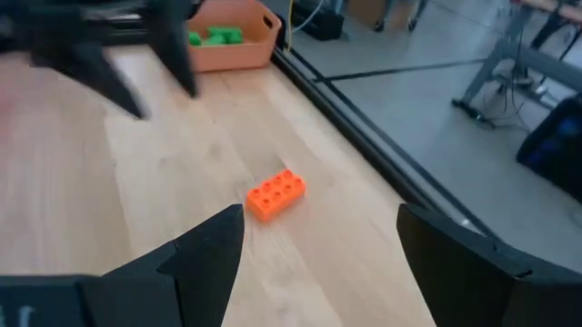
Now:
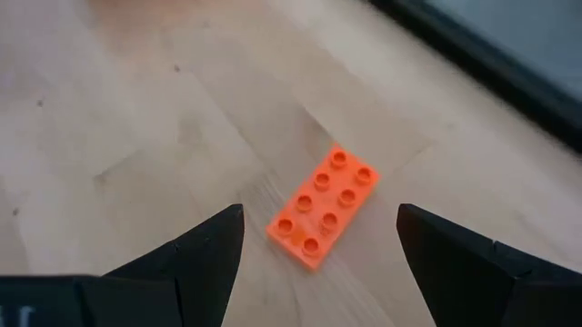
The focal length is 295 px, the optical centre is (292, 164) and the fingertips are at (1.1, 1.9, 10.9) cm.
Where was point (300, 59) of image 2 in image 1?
[280, 130]
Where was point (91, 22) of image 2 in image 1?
[170, 92]
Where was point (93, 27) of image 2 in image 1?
[170, 95]
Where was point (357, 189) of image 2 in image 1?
[293, 186]
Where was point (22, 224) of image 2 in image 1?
[117, 172]
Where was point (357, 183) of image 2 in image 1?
[294, 183]
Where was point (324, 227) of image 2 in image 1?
[274, 196]
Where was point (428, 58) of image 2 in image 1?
[337, 135]
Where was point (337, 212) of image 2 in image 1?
[282, 192]
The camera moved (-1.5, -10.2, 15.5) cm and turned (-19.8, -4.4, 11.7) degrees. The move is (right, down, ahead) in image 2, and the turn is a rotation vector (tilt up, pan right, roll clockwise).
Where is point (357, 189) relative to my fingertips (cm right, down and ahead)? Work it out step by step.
Same point in image 1: (293, 186)
Lens distortion: small
Without the rotation = (293, 186) rotated by (19.8, 4.4, -11.7) degrees = (310, 79)
Shift in y = 79 - 189 = -110 px
Pixels from centre = 79 - 164 = -85 px
Depth = (focal length × move down - pixels from centre × move ahead) / shift = (295 × (-10.2) - (-85) × 15.5) / (-110) = (-3009 - (-1317.5)) / (-110) = -1691.5 / (-110) = 15.4 cm
Right of the camera = (x - centre x) × depth / focal length = (357 - 292) × 15.4 / 295 = 3.4 cm
Down from the camera = (y - centre y) × depth / focal length = (189 - 164) × 15.4 / 295 = 1.3 cm
Offset = (right, down, depth) - fingertips = (3.4, 1.3, 15.4) - (1.1, 1.9, 10.9) = (2.3, -0.6, 4.5) cm
Would closing now pinch that exact spot? no
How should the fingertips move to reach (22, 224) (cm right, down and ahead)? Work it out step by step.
Same point in image 1: (117, 172)
Lens distortion: small
Without the rotation = (117, 172) rotated by (19.8, 4.4, -11.7) degrees = (136, 103)
Shift in y = 103 - 224 = -121 px
Pixels from centre = 103 - 164 = -61 px
Depth = (focal length × move down - pixels from centre × move ahead) / shift = (295 × (-10.2) - (-61) × 15.5) / (-121) = (-3009 - (-945.5)) / (-121) = -2063.5 / (-121) = 17.1 cm
Right of the camera ≈ -15.9 cm
Down from the camera ≈ 3.5 cm
Offset = (right, down, depth) - fingertips = (-15.9, 3.5, 17.1) - (1.1, 1.9, 10.9) = (-17.0, 1.6, 6.2) cm
Would closing now pinch that exact spot? no
